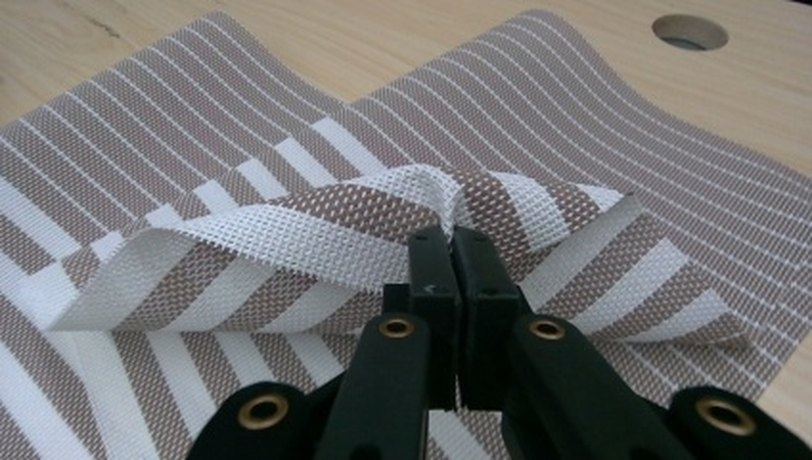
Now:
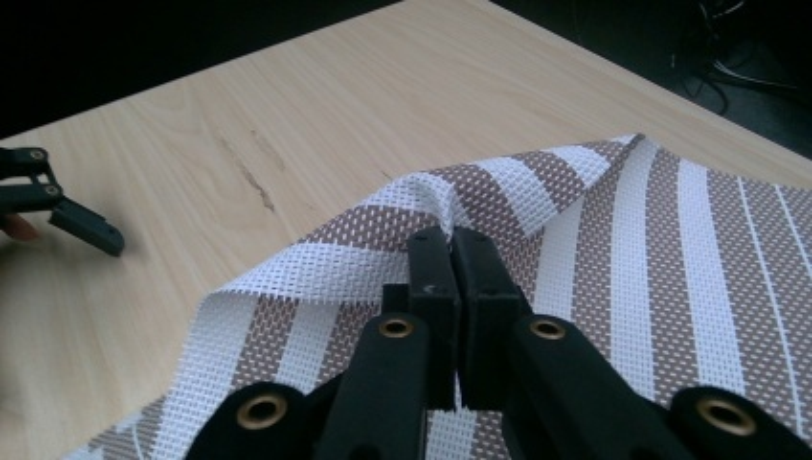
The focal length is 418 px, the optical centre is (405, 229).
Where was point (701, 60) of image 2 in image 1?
out of view
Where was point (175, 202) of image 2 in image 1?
[22, 45]
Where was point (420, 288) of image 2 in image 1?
on the gripper
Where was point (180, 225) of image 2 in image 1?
[31, 58]
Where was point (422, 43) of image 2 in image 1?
out of view
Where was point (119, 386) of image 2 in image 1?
out of view
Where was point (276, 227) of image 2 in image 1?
[122, 45]
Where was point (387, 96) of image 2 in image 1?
out of view
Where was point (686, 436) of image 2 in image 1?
on the gripper
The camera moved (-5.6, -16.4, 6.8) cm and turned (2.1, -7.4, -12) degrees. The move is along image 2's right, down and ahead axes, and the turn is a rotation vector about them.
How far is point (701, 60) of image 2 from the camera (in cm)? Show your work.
Match in image 1: out of view, so can't triangulate
Depth ~ 150.7 cm
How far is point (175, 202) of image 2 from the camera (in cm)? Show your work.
Match in image 1: (22, 45)
Lens distortion: small
Without the rotation = (22, 45) rotated by (-2.1, 7.4, 12) degrees = (154, 17)
Disparity in y = 17 - 202 = -185 px
Pixels from centre = 17 - 229 = -212 px
Depth = (focal length * move down - pixels from centre * move ahead) / disparity = (418 * (-16.4) - (-212) * 6.8) / (-185) = (-6855.2 - (-1441.6)) / (-185) = -5413.6 / (-185) = 29.3 cm
